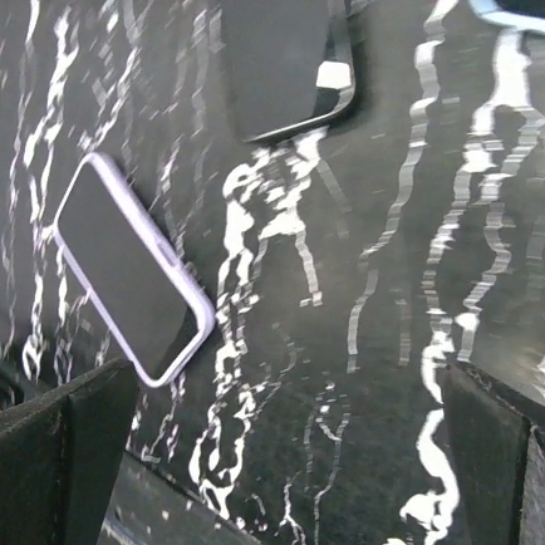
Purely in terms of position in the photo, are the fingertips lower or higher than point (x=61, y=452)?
higher
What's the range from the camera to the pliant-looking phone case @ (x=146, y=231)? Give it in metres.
around 0.335 metres
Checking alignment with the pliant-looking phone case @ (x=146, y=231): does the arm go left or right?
left
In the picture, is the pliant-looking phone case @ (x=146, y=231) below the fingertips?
no
